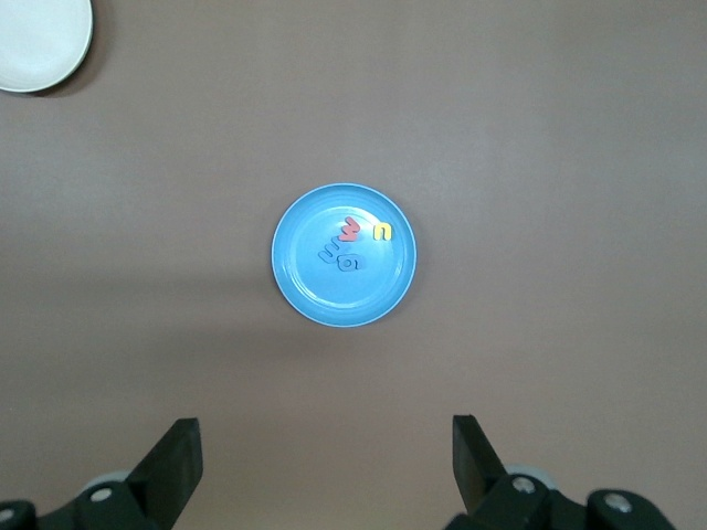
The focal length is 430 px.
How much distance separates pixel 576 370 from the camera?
627mm

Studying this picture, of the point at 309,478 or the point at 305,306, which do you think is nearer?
the point at 305,306

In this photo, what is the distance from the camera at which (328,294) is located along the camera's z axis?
0.61m

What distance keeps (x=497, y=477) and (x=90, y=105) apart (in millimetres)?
679

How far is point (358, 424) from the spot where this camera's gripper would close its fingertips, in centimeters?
50.2

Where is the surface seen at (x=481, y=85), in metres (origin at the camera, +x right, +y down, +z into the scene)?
(0.172, -0.249, 0.583)

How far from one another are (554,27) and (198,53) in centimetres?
48.5

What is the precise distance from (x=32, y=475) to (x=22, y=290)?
281 millimetres

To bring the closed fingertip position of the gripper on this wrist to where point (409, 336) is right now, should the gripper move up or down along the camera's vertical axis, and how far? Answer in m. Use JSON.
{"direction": "down", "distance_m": 0.041}

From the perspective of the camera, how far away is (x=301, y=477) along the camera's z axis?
0.64m

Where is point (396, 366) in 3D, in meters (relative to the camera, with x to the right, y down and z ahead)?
(0.059, 0.145, 0.625)

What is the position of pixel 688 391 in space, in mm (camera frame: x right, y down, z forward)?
(497, 186, 632)

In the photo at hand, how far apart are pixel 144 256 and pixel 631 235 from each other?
696 millimetres

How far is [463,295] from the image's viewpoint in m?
0.61

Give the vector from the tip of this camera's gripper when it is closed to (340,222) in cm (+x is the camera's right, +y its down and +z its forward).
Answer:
(-1.0, -12.2, 43.4)

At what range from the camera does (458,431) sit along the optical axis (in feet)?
0.46

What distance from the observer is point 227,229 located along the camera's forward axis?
60.2 cm

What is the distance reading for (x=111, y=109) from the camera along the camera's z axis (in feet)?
1.91

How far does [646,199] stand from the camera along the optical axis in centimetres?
60.1

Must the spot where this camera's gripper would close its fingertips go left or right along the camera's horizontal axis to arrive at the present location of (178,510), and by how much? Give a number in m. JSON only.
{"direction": "left", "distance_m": 0.043}

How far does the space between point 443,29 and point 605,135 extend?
269 millimetres

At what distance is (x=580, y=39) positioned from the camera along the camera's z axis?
57.7 centimetres

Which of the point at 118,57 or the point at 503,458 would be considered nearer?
the point at 118,57

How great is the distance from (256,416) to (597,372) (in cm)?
50.8
